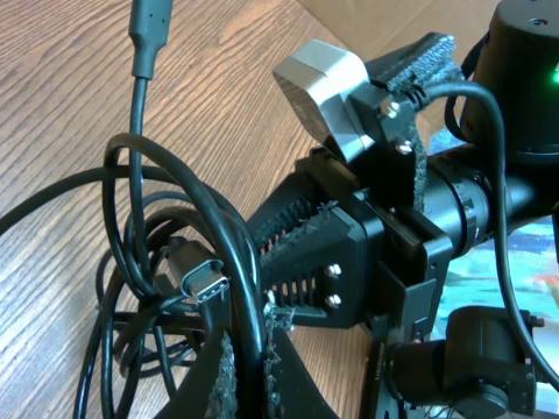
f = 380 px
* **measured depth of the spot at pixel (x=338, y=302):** 176 millimetres.
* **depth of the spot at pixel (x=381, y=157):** 159 millimetres.
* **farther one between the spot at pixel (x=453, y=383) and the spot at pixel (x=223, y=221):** The spot at pixel (x=453, y=383).
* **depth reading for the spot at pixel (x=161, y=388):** 309 millimetres.
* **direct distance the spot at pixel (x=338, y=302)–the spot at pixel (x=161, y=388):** 212 millimetres.
